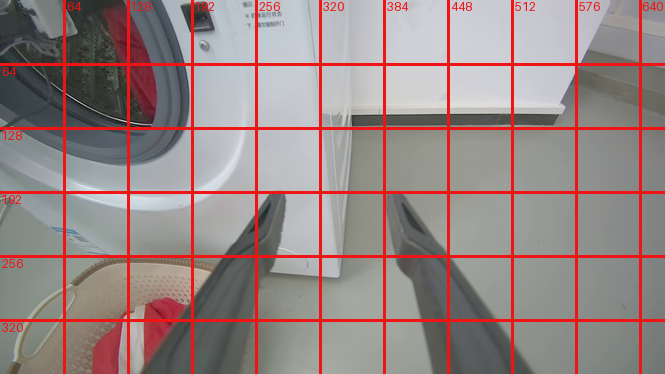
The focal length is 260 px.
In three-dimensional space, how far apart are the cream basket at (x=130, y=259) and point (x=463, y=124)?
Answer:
99.2 centimetres
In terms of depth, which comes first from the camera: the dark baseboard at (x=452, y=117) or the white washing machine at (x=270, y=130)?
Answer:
The white washing machine
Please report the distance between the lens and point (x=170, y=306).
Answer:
48.8 centimetres
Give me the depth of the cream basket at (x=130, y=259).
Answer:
43.8 centimetres
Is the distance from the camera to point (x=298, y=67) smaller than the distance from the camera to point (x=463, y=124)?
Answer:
Yes
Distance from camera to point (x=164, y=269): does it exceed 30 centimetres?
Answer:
Yes
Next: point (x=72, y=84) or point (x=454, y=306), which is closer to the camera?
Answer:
Point (x=454, y=306)
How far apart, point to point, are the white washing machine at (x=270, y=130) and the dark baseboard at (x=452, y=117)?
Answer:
78.8 centimetres
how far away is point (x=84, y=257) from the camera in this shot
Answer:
62.6 centimetres
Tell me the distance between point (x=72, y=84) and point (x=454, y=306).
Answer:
74.9 centimetres
